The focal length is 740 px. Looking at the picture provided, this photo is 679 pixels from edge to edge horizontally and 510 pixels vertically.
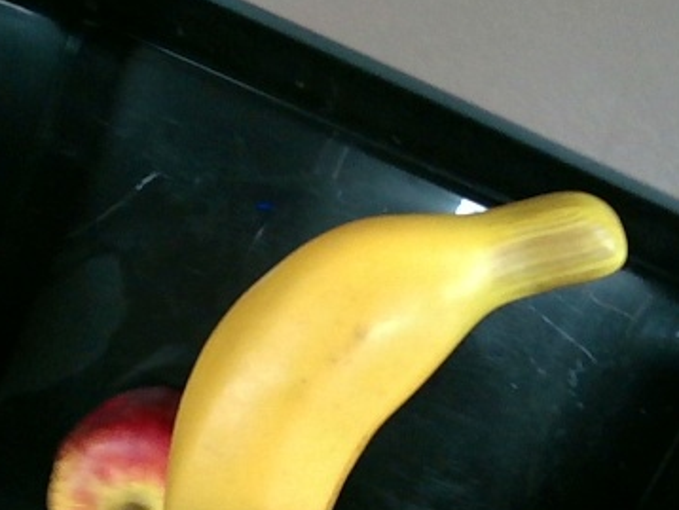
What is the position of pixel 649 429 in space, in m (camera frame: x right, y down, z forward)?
(0.134, 0.076, 0.323)

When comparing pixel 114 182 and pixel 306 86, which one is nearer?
pixel 306 86

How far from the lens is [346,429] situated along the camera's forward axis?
5.45 inches

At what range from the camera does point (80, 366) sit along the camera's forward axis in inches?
11.95

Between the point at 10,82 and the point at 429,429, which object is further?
the point at 429,429

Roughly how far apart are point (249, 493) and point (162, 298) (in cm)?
18.0

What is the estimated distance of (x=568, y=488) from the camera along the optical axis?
1.060 ft

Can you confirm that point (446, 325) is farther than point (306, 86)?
No

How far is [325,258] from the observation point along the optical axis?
14.3cm

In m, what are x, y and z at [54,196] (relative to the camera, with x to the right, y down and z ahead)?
(-0.117, -0.024, 0.296)

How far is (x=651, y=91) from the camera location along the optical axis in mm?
308

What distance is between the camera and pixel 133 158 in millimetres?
296

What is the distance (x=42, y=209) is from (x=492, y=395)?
204 mm

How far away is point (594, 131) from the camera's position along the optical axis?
30.9 centimetres

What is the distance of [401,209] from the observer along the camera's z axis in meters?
0.31

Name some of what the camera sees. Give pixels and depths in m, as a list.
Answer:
- small red apple (114, 486): 0.242 m
- banana (298, 378): 0.135 m
- box floor (124, 272): 0.300 m

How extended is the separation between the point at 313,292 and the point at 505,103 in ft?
0.63

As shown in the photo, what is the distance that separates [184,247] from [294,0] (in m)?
0.11
